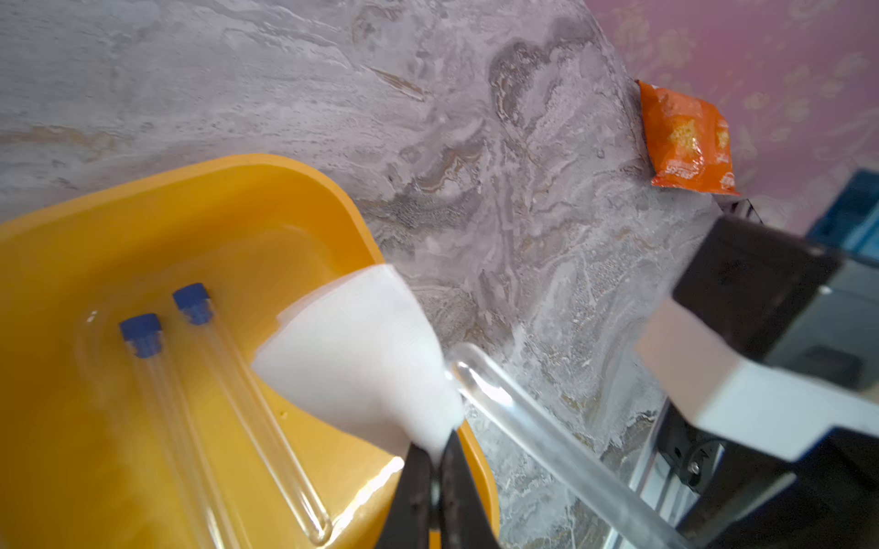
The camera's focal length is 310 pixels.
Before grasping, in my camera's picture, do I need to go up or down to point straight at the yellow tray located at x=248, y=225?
Up

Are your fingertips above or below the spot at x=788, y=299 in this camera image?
Below

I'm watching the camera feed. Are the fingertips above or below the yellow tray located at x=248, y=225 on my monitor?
Below

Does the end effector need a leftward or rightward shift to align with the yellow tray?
Left

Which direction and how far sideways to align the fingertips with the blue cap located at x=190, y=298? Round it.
Left by 14 cm

